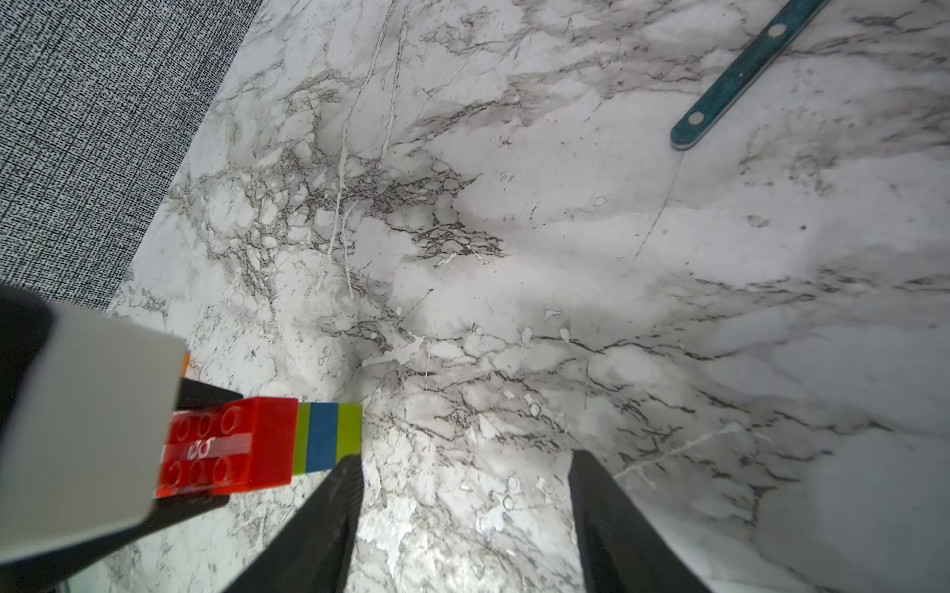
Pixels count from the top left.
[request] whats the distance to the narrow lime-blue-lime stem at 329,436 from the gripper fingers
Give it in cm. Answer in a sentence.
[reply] I estimate 11.3 centimetres.
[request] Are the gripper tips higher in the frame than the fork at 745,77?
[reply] No.
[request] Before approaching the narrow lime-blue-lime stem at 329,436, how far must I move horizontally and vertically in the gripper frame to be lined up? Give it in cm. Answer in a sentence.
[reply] You'd move 7.3 centimetres left and 5.9 centimetres down.
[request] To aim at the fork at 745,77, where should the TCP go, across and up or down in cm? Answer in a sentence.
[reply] Go 12.7 centimetres right and 10.0 centimetres up.
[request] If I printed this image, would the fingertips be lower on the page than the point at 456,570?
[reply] No.
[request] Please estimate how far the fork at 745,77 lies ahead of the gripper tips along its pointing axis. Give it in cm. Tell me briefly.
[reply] 11.3 centimetres forward.
